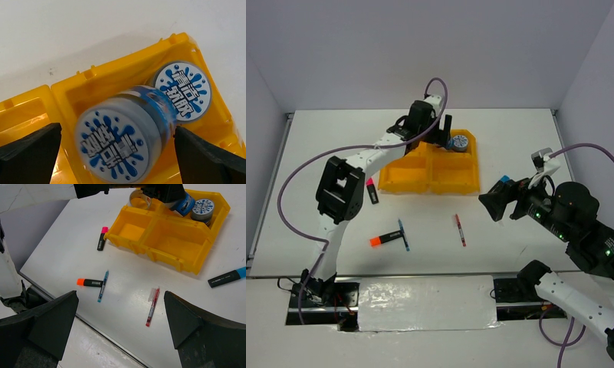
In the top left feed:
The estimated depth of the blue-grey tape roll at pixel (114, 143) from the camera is 5.7 inches.
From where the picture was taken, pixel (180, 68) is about 8.3 inches away.
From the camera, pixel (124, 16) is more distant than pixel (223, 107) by 1.9 inches.
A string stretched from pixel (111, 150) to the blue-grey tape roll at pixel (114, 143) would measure 0.3 inches.
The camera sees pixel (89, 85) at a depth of 7.8 inches.
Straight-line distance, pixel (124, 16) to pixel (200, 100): 6.2 inches.
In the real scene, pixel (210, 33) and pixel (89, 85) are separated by 8.2 inches, point to point.
